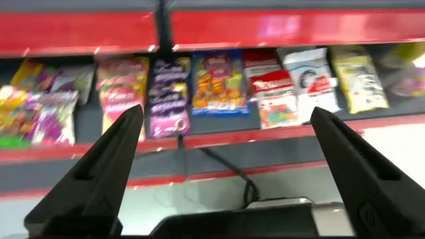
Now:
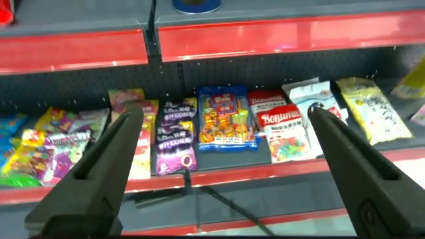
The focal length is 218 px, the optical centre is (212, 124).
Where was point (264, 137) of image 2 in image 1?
[255, 102]
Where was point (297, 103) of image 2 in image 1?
[290, 70]
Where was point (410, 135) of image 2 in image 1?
[387, 106]
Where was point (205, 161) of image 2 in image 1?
[198, 124]
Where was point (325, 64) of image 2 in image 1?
hidden
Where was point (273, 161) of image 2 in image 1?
[263, 127]
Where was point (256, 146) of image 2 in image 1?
[248, 112]
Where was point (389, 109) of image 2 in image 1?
[374, 80]
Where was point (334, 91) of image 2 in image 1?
[327, 59]
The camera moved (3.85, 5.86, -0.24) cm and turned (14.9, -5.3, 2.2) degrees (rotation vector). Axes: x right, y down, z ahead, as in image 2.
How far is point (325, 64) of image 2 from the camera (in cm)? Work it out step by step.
Match in image 1: hidden, so can't triangulate
Depth by eye ≈ 72.1 cm
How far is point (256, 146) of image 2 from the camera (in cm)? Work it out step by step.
Match in image 1: (248, 112)
Lens distortion: small
Corrected for the turn = (248, 112) rotated by (-14.9, 5.3, -2.2) degrees = (271, 168)
Parallax in y = 168 - 146 = 22 px
Pixels from centre = 168 - 124 = 44 px
Depth = (focal length × move down - pixels from centre × move ahead) / parallax = (218 × 5.86 - 44 × (-0.24)) / 22 = (1277.48 - (-10.56)) / 22 = 1288.04 / 22 = 58.5 cm
